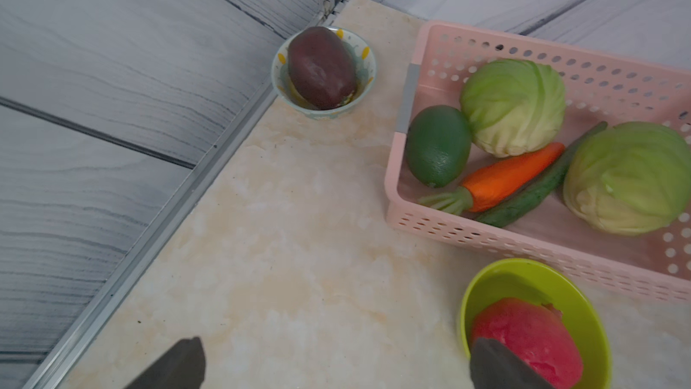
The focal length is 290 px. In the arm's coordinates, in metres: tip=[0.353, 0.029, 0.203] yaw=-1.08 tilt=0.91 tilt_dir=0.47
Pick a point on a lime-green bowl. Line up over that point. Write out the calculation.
Lime-green bowl: at (525, 280)
Spot straight below the gripper: (322, 331)
Error right in the image ~ 0.175 m
Error up in the image ~ 0.037 m
Image right, in the arm's axes = (cos(yaw), sin(yaw)) = (cos(-1.08), sin(-1.08)) = (0.471, -0.882)
Image up, in the arm's axes = (-sin(yaw), cos(yaw)) = (0.882, 0.471)
Move = error right * image right + error up * image up = 0.175 * (0.471, -0.882) + 0.037 * (0.882, 0.471) = (0.115, -0.137) m
Goal = tip + move = (0.353, 0.029) + (0.115, -0.137) = (0.468, -0.108) m
Distance to move = sqrt(0.115**2 + (-0.137)**2) = 0.179 m
Already lined up (within 0.02 m)? 0.179 >= 0.02, so no
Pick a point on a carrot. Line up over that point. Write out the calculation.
Carrot: at (494, 181)
Spot straight below the gripper: (322, 331)
Error right in the image ~ 0.172 m
Error up in the image ~ 0.125 m
Image right, in the arm's axes = (cos(yaw), sin(yaw)) = (cos(-1.08), sin(-1.08)) = (0.471, -0.882)
Image up, in the arm's axes = (-sin(yaw), cos(yaw)) = (0.882, 0.471)
Move = error right * image right + error up * image up = 0.172 * (0.471, -0.882) + 0.125 * (0.882, 0.471) = (0.191, -0.093) m
Goal = tip + move = (0.353, 0.029) + (0.191, -0.093) = (0.544, -0.064) m
Distance to move = sqrt(0.191**2 + (-0.093)**2) = 0.212 m
Already lined up (within 0.02 m)? 0.212 >= 0.02, so no
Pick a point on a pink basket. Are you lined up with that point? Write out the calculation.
Pink basket: at (666, 265)
Spot straight below the gripper: (322, 331)
Error right in the image ~ 0.321 m
Error up in the image ~ 0.049 m
Image right, in the arm's axes = (cos(yaw), sin(yaw)) = (cos(-1.08), sin(-1.08)) = (0.471, -0.882)
Image up, in the arm's axes = (-sin(yaw), cos(yaw)) = (0.882, 0.471)
Move = error right * image right + error up * image up = 0.321 * (0.471, -0.882) + 0.049 * (0.882, 0.471) = (0.194, -0.260) m
Goal = tip + move = (0.353, 0.029) + (0.194, -0.260) = (0.547, -0.231) m
Distance to move = sqrt(0.194**2 + (-0.260)**2) = 0.324 m
Lined up (within 0.02 m)? 0.324 >= 0.02, so no
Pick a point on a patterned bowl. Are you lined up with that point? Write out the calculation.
Patterned bowl: at (357, 47)
Spot straight below the gripper: (322, 331)
Error right in the image ~ 0.042 m
Error up in the image ~ 0.278 m
Image right, in the arm's axes = (cos(yaw), sin(yaw)) = (cos(-1.08), sin(-1.08)) = (0.471, -0.882)
Image up, in the arm's axes = (-sin(yaw), cos(yaw)) = (0.882, 0.471)
Move = error right * image right + error up * image up = 0.042 * (0.471, -0.882) + 0.278 * (0.882, 0.471) = (0.265, 0.094) m
Goal = tip + move = (0.353, 0.029) + (0.265, 0.094) = (0.618, 0.123) m
Distance to move = sqrt(0.265**2 + 0.094**2) = 0.281 m
Lined up (within 0.02 m)? 0.281 >= 0.02, so no
